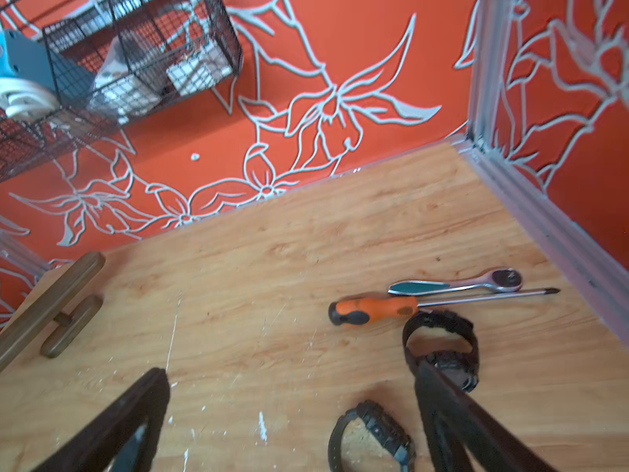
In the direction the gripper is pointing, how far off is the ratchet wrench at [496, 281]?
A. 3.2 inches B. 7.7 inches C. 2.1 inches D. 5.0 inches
B.
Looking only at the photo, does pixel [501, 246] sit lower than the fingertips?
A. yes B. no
B.
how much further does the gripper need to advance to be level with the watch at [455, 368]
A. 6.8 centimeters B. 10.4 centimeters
B.
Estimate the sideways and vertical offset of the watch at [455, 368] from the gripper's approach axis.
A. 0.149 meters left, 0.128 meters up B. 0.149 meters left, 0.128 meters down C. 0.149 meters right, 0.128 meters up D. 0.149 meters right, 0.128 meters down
D.
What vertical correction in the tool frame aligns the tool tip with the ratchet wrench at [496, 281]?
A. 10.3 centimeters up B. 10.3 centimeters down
B.
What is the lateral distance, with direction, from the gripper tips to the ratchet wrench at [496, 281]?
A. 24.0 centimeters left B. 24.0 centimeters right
B.
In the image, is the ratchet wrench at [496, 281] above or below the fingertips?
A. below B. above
B.
